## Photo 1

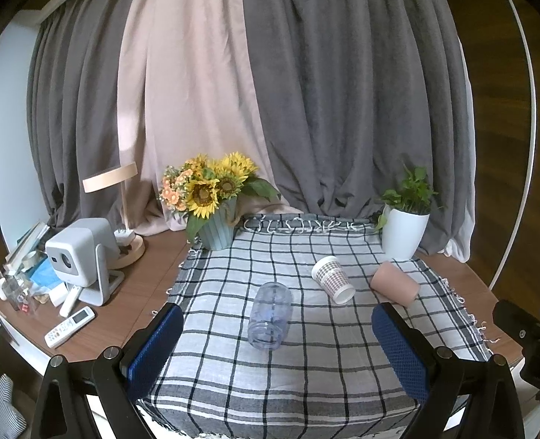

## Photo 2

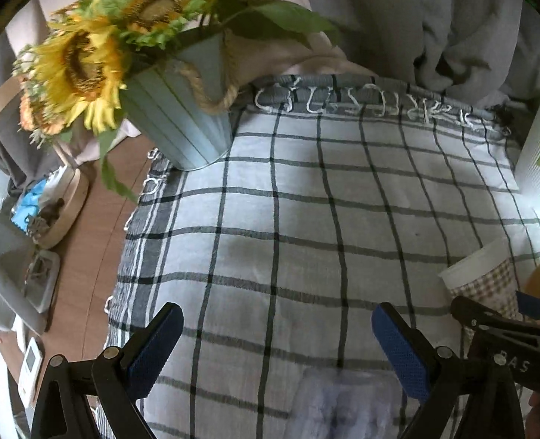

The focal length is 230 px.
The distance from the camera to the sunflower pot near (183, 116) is 210 mm.
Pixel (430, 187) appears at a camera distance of 221 mm.
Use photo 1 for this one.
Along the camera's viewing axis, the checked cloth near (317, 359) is 328 mm out.
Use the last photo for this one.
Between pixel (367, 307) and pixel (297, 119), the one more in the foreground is pixel (367, 307).
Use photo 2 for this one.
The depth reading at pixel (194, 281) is 204 mm.
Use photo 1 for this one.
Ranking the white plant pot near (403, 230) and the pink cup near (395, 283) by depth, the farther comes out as the white plant pot.
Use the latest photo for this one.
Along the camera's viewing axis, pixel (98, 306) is 210 mm out.
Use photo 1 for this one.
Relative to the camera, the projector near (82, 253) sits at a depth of 376 mm.
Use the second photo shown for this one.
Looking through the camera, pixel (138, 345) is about 68 mm away.
